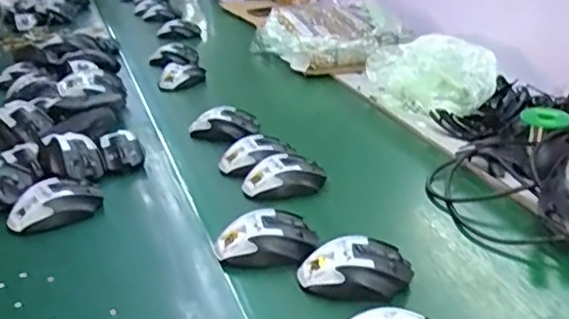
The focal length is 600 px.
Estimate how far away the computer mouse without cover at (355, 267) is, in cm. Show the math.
Edges: (296, 270), (413, 273)
Real size ≈ 12.4 cm
Apparent size = sqrt((413 - 296)^2 + (273 - 270)^2) = 117 px
Depth = focal length * real size / apparent size = 600 * 12.4 / 117 = 63.6 cm
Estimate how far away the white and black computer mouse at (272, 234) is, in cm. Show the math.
Edges: (214, 243), (318, 242)
Real size ≈ 12.1 cm
Apparent size = sqrt((318 - 214)^2 + (243 - 242)^2) = 104 px
Depth = focal length * real size / apparent size = 600 * 12.1 / 104 = 69.8 cm
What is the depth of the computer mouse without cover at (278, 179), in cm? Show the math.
Edges: (241, 186), (326, 174)
Real size ≈ 12.0 cm
Apparent size = sqrt((326 - 241)^2 + (186 - 174)^2) = 86 px
Depth = focal length * real size / apparent size = 600 * 12.0 / 86 = 83.7 cm
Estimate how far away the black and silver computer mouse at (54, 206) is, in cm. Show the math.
Edges: (6, 223), (102, 193)
Real size ≈ 12.8 cm
Apparent size = sqrt((102 - 6)^2 + (223 - 193)^2) = 101 px
Depth = focal length * real size / apparent size = 600 * 12.8 / 101 = 76.0 cm
